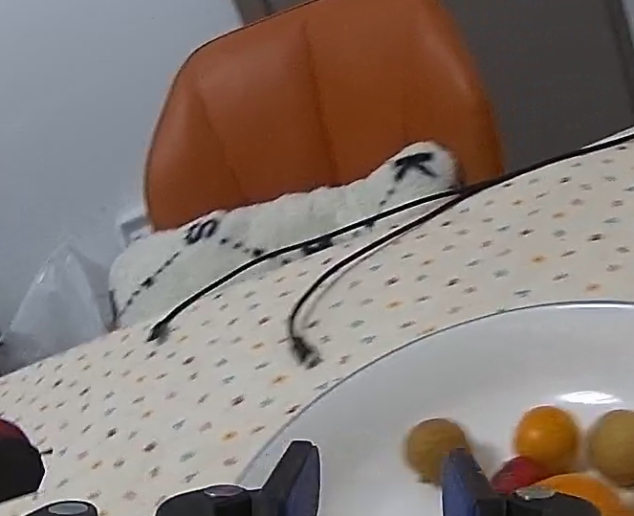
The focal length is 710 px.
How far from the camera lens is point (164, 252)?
0.87 meters

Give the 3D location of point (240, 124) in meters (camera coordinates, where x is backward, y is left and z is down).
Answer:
(-0.909, 0.099, -0.171)

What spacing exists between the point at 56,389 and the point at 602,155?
1.411 feet

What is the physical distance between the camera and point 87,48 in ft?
5.33

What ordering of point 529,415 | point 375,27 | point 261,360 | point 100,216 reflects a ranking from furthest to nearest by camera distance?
point 100,216
point 375,27
point 261,360
point 529,415

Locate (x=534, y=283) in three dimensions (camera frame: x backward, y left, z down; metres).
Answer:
(-0.373, -0.116, 0.013)

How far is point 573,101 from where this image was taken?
5.461 ft

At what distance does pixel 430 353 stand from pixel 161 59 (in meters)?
1.50

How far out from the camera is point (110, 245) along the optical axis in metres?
1.81

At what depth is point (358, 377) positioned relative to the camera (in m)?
0.29

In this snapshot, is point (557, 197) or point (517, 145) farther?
point (517, 145)

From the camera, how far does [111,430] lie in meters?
0.41

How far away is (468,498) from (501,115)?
1673 millimetres

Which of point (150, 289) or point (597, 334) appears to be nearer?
point (597, 334)

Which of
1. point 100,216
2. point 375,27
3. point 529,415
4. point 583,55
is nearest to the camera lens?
point 529,415

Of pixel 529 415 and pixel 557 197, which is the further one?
pixel 557 197

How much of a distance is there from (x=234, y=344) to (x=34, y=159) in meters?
1.47

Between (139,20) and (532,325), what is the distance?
153.8 centimetres

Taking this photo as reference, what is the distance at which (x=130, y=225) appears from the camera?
1778mm

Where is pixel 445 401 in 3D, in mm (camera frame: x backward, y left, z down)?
(-279, -51, 57)

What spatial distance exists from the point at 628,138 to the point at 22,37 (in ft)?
5.08

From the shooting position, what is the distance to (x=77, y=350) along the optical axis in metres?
0.55

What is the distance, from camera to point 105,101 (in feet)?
5.50
